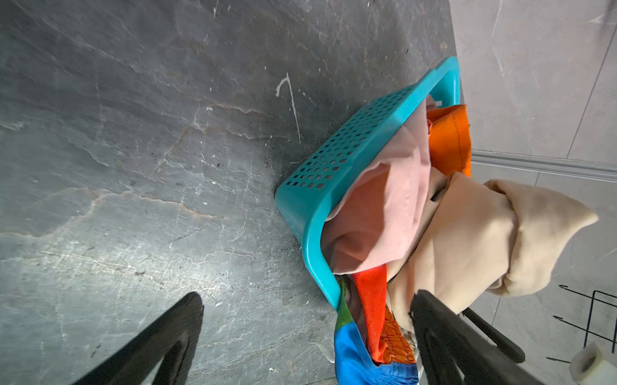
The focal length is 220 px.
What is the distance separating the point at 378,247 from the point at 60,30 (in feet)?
0.746

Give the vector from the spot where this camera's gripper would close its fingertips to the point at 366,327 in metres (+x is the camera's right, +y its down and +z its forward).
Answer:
(0.048, 0.057, 0.079)

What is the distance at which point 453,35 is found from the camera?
0.464 meters

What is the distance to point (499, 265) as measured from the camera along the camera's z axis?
0.648 ft

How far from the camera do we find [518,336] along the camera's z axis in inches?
22.92

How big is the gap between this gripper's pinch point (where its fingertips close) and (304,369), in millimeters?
343

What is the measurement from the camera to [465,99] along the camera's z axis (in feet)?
2.039

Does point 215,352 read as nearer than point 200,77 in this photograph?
No

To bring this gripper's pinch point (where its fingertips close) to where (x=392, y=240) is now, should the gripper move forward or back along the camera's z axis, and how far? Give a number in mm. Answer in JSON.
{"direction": "forward", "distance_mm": 63}

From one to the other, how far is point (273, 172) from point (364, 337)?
163mm

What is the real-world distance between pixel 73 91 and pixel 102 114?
1.6 centimetres

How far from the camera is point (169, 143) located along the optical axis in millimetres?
166

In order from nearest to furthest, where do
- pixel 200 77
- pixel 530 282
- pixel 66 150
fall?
pixel 66 150 < pixel 200 77 < pixel 530 282

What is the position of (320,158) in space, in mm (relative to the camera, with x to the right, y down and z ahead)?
(13, -26, 231)

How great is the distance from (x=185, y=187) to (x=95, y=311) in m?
0.101

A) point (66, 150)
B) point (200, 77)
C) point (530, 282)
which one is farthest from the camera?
point (530, 282)

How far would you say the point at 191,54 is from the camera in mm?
163

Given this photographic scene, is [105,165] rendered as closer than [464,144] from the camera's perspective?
Yes

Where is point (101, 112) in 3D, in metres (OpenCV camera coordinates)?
(-0.132, -0.043, 0.138)

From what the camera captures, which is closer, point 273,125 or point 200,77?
point 200,77

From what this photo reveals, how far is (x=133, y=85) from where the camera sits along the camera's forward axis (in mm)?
145

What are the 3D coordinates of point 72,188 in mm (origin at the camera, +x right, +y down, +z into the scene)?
(-149, 3, 136)

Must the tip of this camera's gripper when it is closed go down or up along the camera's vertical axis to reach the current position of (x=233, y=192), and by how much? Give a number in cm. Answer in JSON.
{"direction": "up", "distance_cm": 4.4}

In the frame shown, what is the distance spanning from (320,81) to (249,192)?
0.143 m

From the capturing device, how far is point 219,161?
0.193 metres

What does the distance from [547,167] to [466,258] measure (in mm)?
771

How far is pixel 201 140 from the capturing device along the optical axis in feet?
0.589
